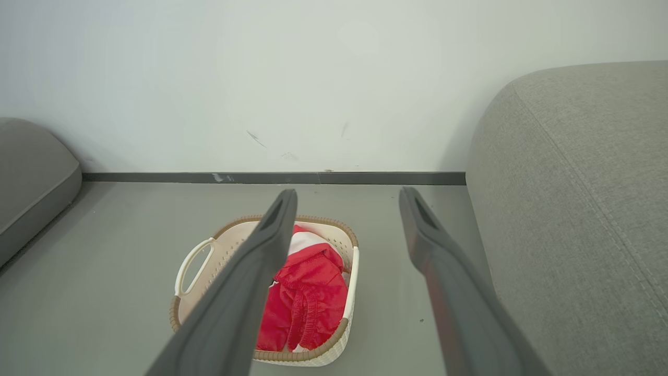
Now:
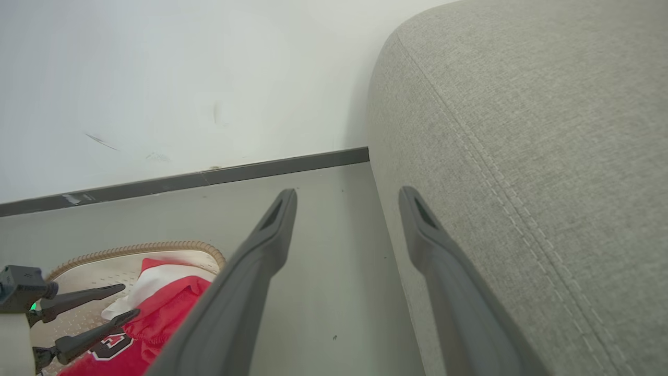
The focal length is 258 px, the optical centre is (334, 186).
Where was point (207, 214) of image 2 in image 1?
[318, 206]
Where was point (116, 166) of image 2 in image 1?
[258, 159]
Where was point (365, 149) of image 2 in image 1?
[461, 173]
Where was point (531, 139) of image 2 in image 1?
[618, 175]
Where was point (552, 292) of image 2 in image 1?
[621, 260]
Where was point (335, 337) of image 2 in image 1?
[421, 321]
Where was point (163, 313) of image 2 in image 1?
[303, 266]
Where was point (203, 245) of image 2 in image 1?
[339, 223]
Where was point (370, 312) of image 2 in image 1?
hidden
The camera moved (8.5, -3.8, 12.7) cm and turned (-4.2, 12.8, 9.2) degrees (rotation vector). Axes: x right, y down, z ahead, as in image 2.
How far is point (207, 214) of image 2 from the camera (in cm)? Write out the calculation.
In image 1: (318, 206)
Lens distortion: small
Without the rotation = (318, 206) rotated by (4.2, -12.8, -9.2) degrees = (261, 195)
Disparity in x = 261 - 207 = 54 px
Pixels from centre = 261 - 334 = -73 px
Depth = (focal length × move right - pixels from centre × move ahead) / disparity = (258 × 8.5 - (-73) × 12.7) / 54 = (2193 - (-927.1)) / 54 = 3120.1 / 54 = 57.8 cm
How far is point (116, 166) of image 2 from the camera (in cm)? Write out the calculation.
In image 1: (258, 159)
Lens distortion: too large to triangulate
Estimated depth ≈ 56.4 cm
